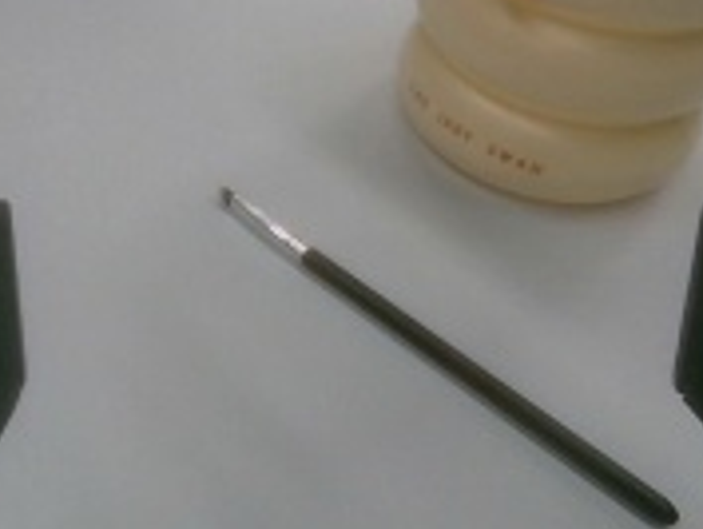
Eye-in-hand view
1. Farther one, point [37, 363] or point [379, 9]?
Point [379, 9]
2. Farther one, point [665, 45] or point [494, 208]?
Point [494, 208]
3. What depth would a depth sensor at the camera report for point [510, 244]? Measure in cm.
27cm
4. Give me the range from the camera to point [351, 280]. Measure in cm.
25cm
5. Checking: how far is point [458, 328] from my camera right now? Measure in cm.
25cm
6. How far off is point [665, 45] from point [494, 208]? Measure in cm.
7cm
7. From point [37, 363], how far is point [510, 244]? Measure in cm.
14cm
8. Straight-line distance, point [379, 9] to point [458, 328]? Measure in cm.
17cm
